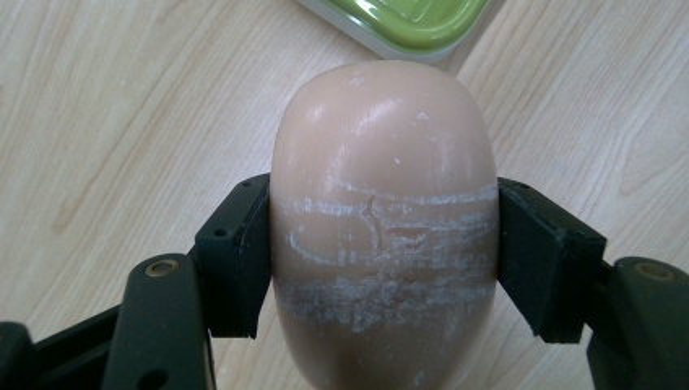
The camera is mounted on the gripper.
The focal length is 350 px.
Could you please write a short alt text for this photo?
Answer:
A black gripper holds a worn, rounded object above a light wood-grain surface.
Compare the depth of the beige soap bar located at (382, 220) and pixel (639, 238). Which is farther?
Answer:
pixel (639, 238)
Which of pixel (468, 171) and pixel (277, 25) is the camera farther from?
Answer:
pixel (277, 25)
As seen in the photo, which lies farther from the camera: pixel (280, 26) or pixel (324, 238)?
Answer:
pixel (280, 26)
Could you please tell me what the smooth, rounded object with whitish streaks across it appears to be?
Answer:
A bar of soap
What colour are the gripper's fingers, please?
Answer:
The gripper's fingers are black.
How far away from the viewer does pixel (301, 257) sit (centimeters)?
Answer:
7.2
